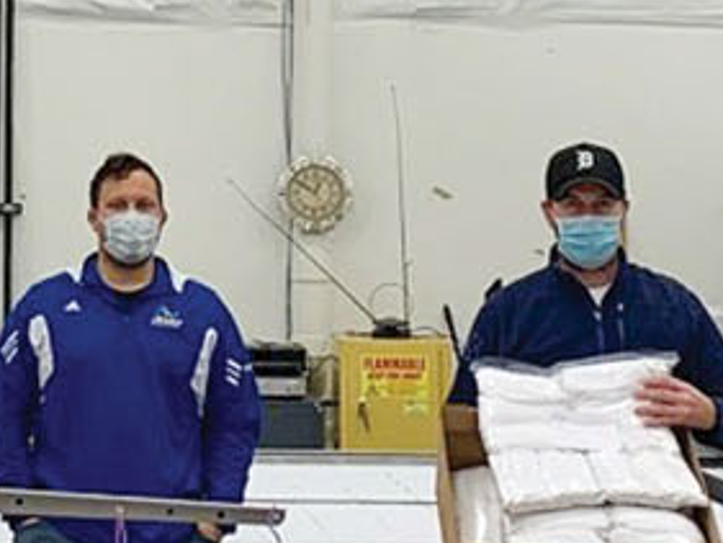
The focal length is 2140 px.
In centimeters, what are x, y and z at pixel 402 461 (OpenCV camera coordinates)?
(9, 46, 515)

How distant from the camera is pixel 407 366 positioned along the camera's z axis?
5.84 meters

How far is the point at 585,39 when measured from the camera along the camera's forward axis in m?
6.42

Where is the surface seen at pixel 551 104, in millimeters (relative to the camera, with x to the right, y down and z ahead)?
(549, -489, 6406)

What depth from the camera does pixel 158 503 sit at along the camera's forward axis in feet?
5.83

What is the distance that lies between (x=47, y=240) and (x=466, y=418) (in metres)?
3.37

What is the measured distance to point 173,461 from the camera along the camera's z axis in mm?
3378

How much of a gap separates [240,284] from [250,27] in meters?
0.76

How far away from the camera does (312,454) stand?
5268 millimetres

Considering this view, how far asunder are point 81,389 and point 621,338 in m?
0.84

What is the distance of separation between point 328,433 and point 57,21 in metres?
1.48

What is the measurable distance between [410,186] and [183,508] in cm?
463

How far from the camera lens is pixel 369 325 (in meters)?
6.35

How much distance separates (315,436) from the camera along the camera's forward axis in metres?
5.73

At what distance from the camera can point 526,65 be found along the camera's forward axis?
21.0 ft

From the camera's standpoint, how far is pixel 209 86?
249 inches

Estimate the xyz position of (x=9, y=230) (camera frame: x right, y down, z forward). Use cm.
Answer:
(-104, -12, 621)
